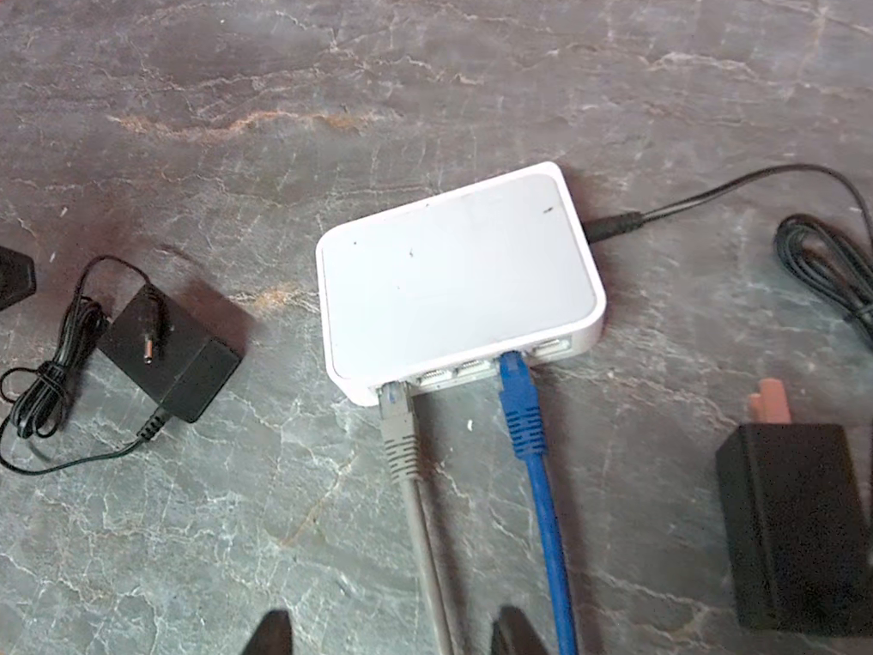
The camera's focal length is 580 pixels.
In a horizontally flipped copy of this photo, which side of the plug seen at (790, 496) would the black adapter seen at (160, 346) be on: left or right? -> right
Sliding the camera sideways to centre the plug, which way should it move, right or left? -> right
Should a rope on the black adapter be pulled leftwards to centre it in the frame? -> no
